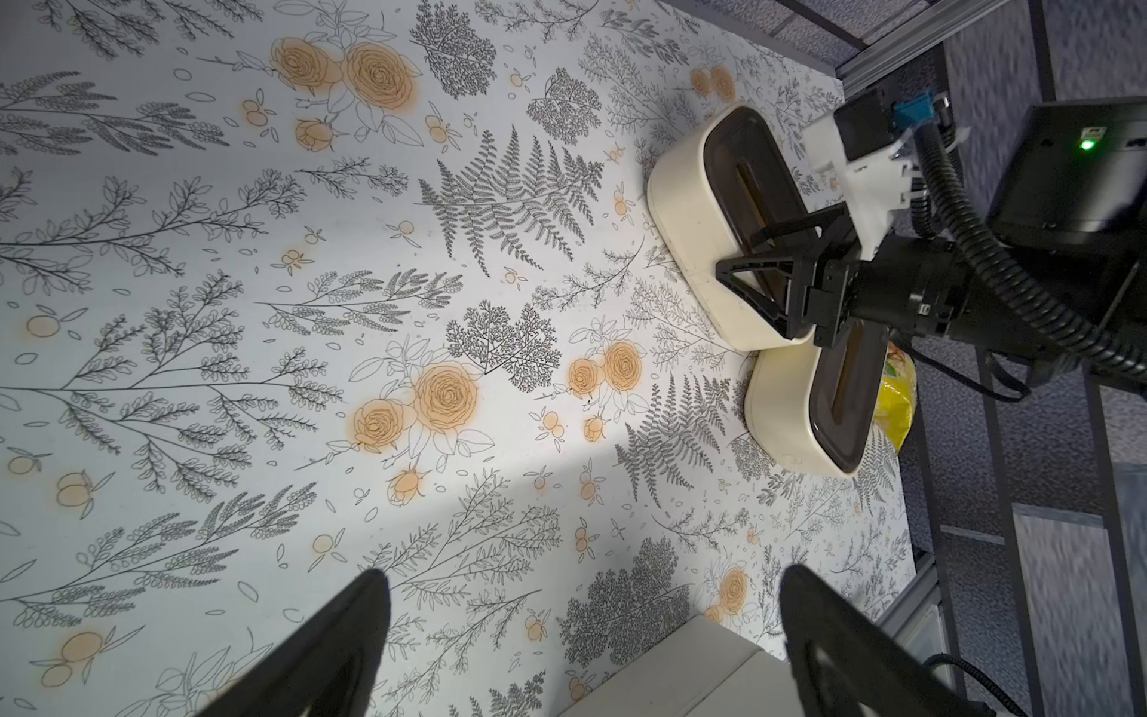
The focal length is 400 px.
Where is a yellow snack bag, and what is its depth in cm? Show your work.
Pixel: (898, 382)
Edges: (889, 438), (906, 354)
Apparent span = sqrt((906 - 889)**2 + (438 - 354)**2) = 86 px
True span ~ 10.4 cm
Distance = focal length * true span / apparent span = 400 * 10.4 / 86 = 48.4 cm
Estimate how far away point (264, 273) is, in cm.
21.6
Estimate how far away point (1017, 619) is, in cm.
56.9
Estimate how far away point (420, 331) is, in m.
0.26
